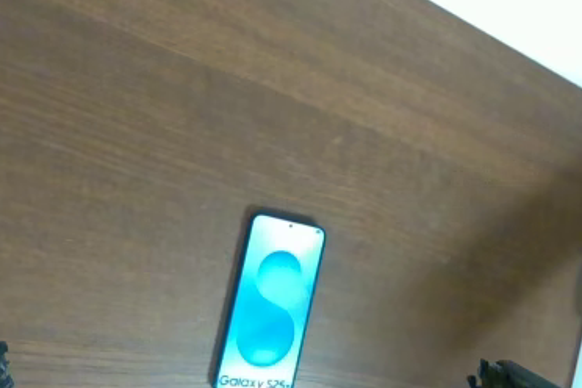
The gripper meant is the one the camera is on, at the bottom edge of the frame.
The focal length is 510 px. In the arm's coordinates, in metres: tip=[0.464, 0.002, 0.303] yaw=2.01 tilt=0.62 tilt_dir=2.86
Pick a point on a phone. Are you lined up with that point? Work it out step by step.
Phone: at (283, 247)
Where the gripper would land if lowered vertically: (72, 246)
Gap right in the picture ≈ 0.175 m
Gap up in the picture ≈ -0.006 m
Picture right, in the arm's axes = (cos(yaw), sin(yaw)) = (cos(2.01), sin(2.01)) = (-0.425, 0.905)
Picture up, in the arm's axes = (-sin(yaw), cos(yaw)) = (-0.905, -0.425)
Move = gap right · picture right + gap up · picture up = 0.175 · (-0.425, 0.905) + (-0.006) · (-0.905, -0.425) = (-0.069, 0.161) m
Target = tip + move = (0.464, 0.002) + (-0.069, 0.161) = (0.395, 0.163) m
Length of the move = √((-0.069)² + 0.161²) = 0.175 m
Lined up (within 0.02 m)? 0.175 ≥ 0.02, so no
